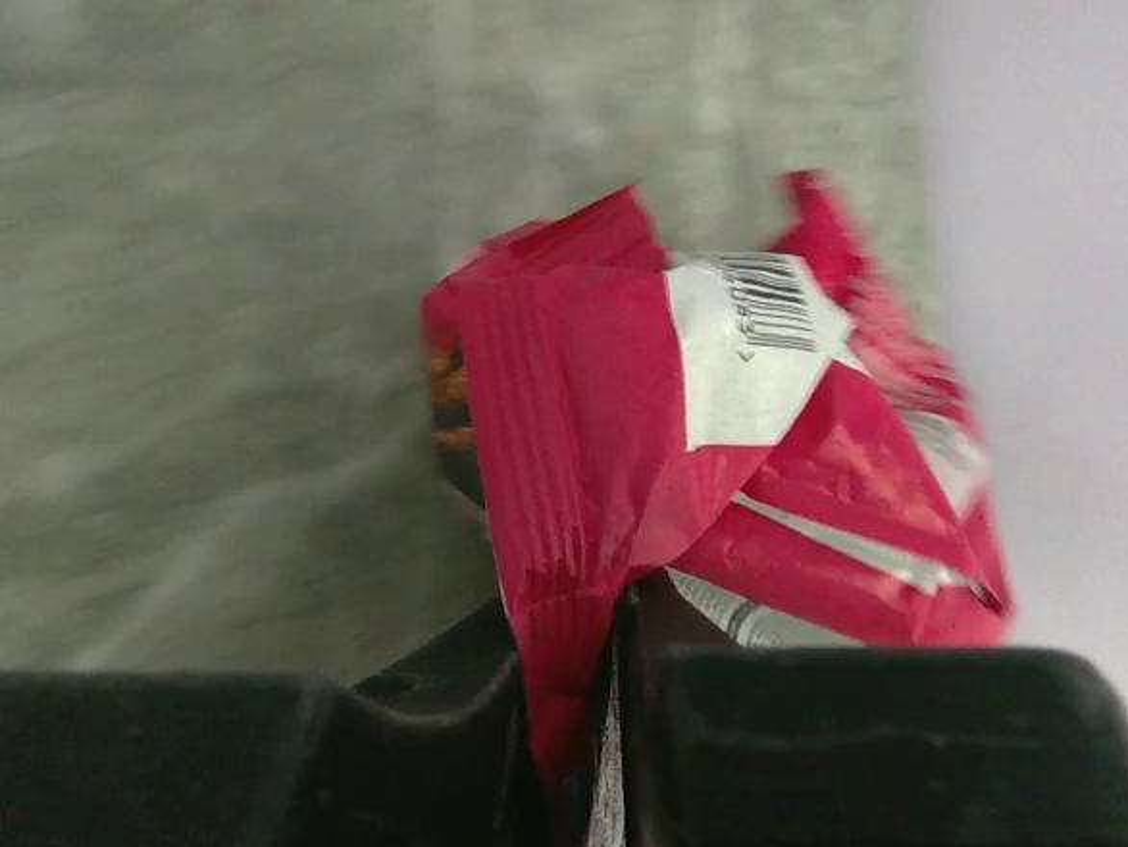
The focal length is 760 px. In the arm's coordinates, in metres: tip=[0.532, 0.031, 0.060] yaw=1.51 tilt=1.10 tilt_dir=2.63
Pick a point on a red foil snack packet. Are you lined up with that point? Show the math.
Red foil snack packet: at (713, 426)
Spot straight below the gripper: (483, 530)
Offset right in the image ≈ -0.004 m
Offset up in the image ≈ 0.021 m
Image right, in the arm's axes = (cos(yaw), sin(yaw)) = (cos(1.51), sin(1.51)) = (0.061, 0.998)
Image up, in the arm's axes = (-sin(yaw), cos(yaw)) = (-0.998, 0.061)
Move = offset right × image right + offset up × image up = -0.004 × (0.061, 0.998) + 0.021 × (-0.998, 0.061) = (-0.021, -0.003) m
New position = tip + move = (0.532, 0.031) + (-0.021, -0.003) = (0.511, 0.028) m
Distance to move = √((-0.021)² + (-0.003)²) = 0.021 m
Lined up (within 0.02 m)? 0.021 ≥ 0.02, so no
